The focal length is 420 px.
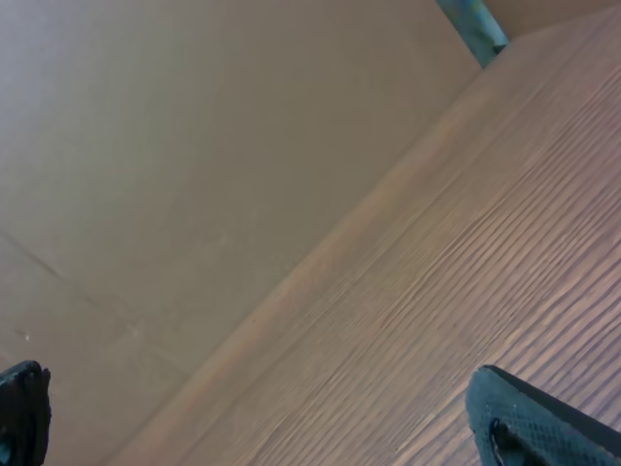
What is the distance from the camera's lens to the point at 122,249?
1.865ft

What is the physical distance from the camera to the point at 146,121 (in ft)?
1.79

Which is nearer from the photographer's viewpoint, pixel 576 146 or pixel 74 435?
pixel 576 146

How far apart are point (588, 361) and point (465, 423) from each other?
0.08 metres

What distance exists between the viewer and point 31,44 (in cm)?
48.8

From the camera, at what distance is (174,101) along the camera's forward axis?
0.55m

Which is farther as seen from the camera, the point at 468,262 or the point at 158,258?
the point at 158,258

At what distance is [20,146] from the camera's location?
506 millimetres

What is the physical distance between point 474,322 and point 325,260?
0.28 metres

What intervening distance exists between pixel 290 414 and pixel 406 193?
0.31 meters

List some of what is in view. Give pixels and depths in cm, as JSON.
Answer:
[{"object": "teal strip", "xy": [472, 26], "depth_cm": 64.9}]

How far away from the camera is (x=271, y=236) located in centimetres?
62.4

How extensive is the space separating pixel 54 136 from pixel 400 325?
1.580 feet

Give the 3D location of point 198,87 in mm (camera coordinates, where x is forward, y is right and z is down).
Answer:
(556, -152, -198)

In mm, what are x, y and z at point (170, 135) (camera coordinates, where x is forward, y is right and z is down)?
(557, -192, -134)

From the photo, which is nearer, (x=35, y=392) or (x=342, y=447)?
(x=35, y=392)

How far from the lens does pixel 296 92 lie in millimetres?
596

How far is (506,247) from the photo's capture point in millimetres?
362
